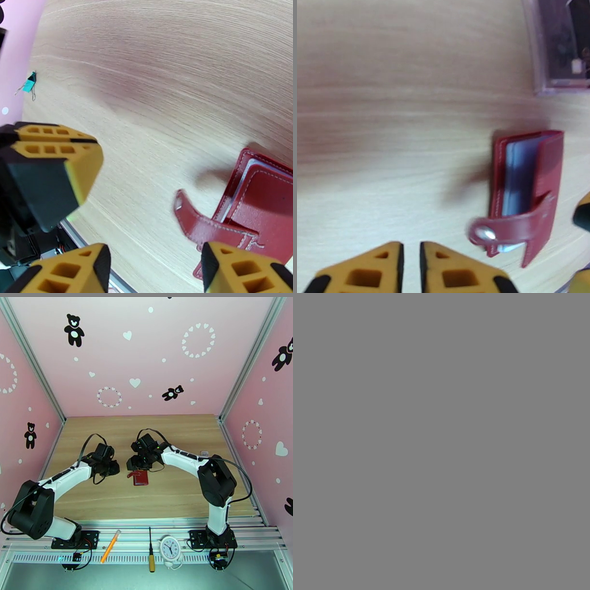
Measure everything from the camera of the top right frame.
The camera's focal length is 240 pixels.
How far left or right of the fingertips is the wallet at (551, 160)? I need it in cm. Tell me briefly. Should be 10.5 cm to the right.
How far must the end effector move forward until its tips are level with the wallet at (551, 160)? I need it in cm. Tell me briefly. 6.7 cm more.
